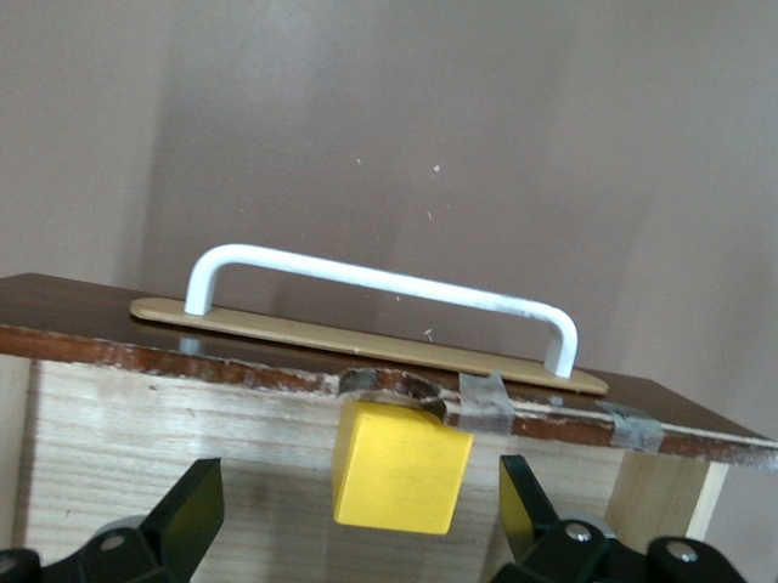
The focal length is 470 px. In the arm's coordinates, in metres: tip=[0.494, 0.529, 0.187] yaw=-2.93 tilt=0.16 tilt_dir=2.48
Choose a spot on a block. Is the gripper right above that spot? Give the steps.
Block: at (401, 467)
Where the gripper would land: (358, 435)
Error right in the image ≈ 0.016 m
Error up in the image ≈ -0.015 m
Image right, in the arm's axes = (cos(yaw), sin(yaw)) = (cos(-2.93), sin(-2.93)) = (-0.978, -0.210)
Image up, in the arm's axes = (-sin(yaw), cos(yaw)) = (0.210, -0.978)
Move = error right × image right + error up × image up = 0.016 × (-0.978, -0.210) + (-0.015) × (0.210, -0.978) = (-0.019, 0.011) m
New position = tip + move = (0.494, 0.529) + (-0.019, 0.011) = (0.475, 0.540) m
Length of the move = √((-0.019)² + 0.011²) = 0.022 m
Lined up (within 0.02 m)? 0.022 ≥ 0.02, so no
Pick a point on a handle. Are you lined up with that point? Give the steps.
Handle: at (384, 281)
Where the gripper would land: (358, 435)
Error right in the image ≈ 0.013 m
Error up in the image ≈ 0.057 m
Image right, in the arm's axes = (cos(yaw), sin(yaw)) = (cos(-2.93), sin(-2.93)) = (-0.978, -0.210)
Image up, in the arm's axes = (-sin(yaw), cos(yaw)) = (0.210, -0.978)
Move = error right × image right + error up × image up = 0.013 × (-0.978, -0.210) + 0.057 × (0.210, -0.978) = (-0.001, -0.058) m
New position = tip + move = (0.494, 0.529) + (-0.001, -0.058) = (0.493, 0.471) m
Length of the move = √((-0.001)² + (-0.058)²) = 0.058 m
Lined up (within 0.02 m)? 0.058 ≥ 0.02, so no
